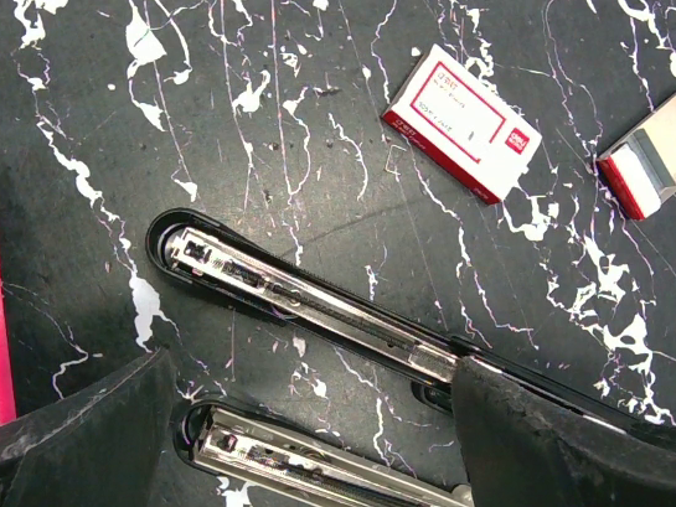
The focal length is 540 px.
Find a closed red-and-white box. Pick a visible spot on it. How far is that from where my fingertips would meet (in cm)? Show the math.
Where the fingertips would meet: at (307, 365), depth ~ 14.9 cm
Closed red-and-white box: at (462, 120), depth ~ 24.4 cm
Forward = object depth - fingertip depth = 24.4 - 14.9 = 9.5 cm
Right of the fingertips ~ 6.9 cm
Down from the fingertips ~ -10.0 cm
Straight-line distance = sqrt(forward**2 + right**2 + down**2) = sqrt(9.5**2 + 6.9**2 + (-10.0)**2) = 15.4 cm
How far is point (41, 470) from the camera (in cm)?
8.1
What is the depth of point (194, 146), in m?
0.227
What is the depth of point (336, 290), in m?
0.241
